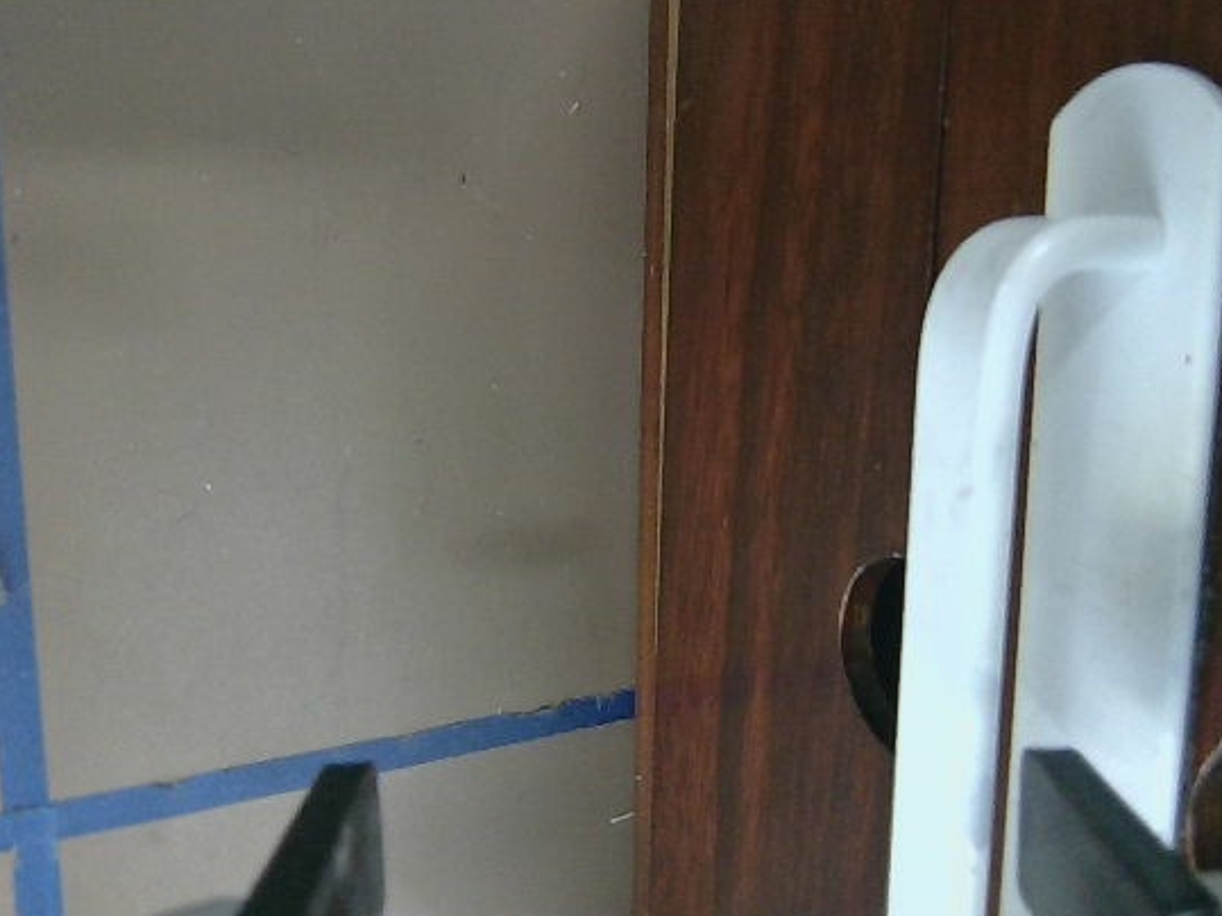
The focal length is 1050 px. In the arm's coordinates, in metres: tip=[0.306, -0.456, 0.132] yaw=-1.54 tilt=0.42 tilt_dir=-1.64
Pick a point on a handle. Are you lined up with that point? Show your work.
Handle: at (1118, 268)
Where the gripper would land: (455, 546)
Error right in the picture ≈ 0.051 m
Error up in the picture ≈ 0.076 m
Picture right, in the arm's axes = (cos(yaw), sin(yaw)) = (cos(-1.54), sin(-1.54)) = (0.031, -1.000)
Picture up, in the arm's axes = (-sin(yaw), cos(yaw)) = (1.000, 0.031)
Move = error right × picture right + error up × picture up = 0.051 × (0.031, -1.000) + 0.076 × (1.000, 0.031) = (0.078, -0.049) m
New position = tip + move = (0.306, -0.456) + (0.078, -0.049) = (0.384, -0.505) m
Distance to move = √(0.078² + (-0.049)²) = 0.092 m
Lined up (within 0.02 m)? 0.092 ≥ 0.02, so no
